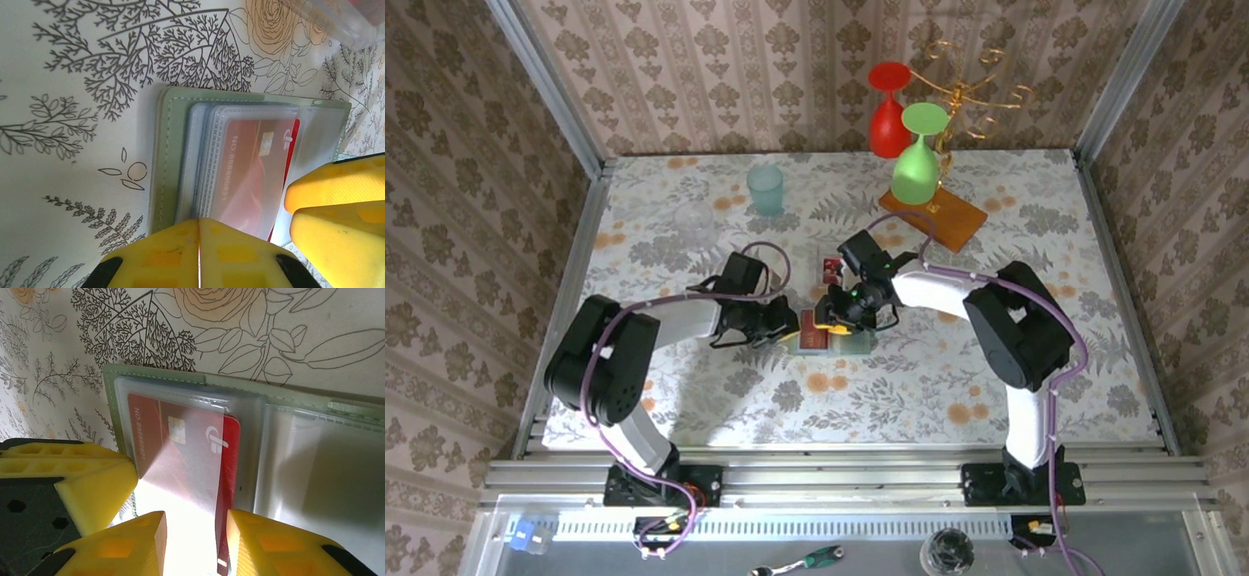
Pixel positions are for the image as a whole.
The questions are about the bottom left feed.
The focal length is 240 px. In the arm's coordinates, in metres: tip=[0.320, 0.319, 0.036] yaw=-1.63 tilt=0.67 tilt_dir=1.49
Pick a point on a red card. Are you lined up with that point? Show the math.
Red card: at (229, 468)
Going straight down, the gripper lands at: (209, 509)
Error right in the picture: about 0.009 m
Error up in the picture: about 0.024 m
Picture right, in the arm's axes = (cos(yaw), sin(yaw)) = (cos(-1.63), sin(-1.63)) = (-0.059, -0.998)
Picture up, in the arm's axes = (-sin(yaw), cos(yaw)) = (0.998, -0.059)
Move = error right * picture right + error up * picture up = 0.009 * (-0.059, -0.998) + 0.024 * (0.998, -0.059) = (0.023, -0.010) m
Target = tip + move = (0.320, 0.319) + (0.023, -0.010) = (0.343, 0.309) m
Length of the move = sqrt(0.023^2 + (-0.010)^2) = 0.025 m
Lined up (within 0.02 m)? 0.025 >= 0.02, so no
